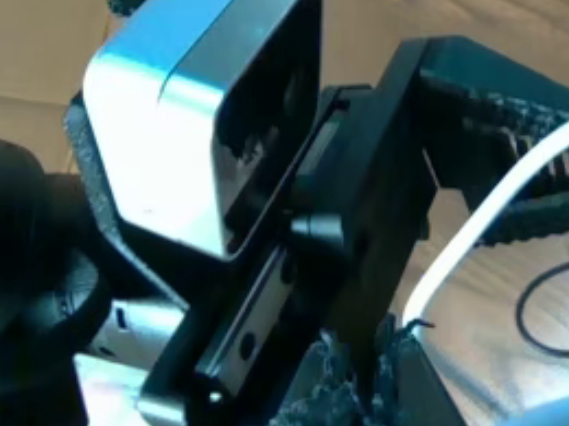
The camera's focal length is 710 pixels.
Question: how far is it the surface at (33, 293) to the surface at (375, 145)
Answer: The distance separating the surface at (33, 293) and the surface at (375, 145) is roughly 0.099 meters.

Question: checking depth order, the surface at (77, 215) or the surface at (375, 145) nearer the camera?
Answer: Looking at the surface at (77, 215) and the surface at (375, 145), the camera sits closer to the surface at (375, 145).

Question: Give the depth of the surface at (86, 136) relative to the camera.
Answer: In this image, the depth of the surface at (86, 136) is roughly 0.121 meters.

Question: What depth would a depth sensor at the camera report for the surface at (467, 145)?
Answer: The z-distance from the camera to the surface at (467, 145) is 0.193 meters.

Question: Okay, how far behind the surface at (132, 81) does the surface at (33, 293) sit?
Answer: Taking the surface at (132, 81) as the reference, the surface at (33, 293) is farther away by 0.091 meters.

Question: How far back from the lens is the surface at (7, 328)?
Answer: Along the camera's viewing axis, the surface at (7, 328) is 0.201 meters out.

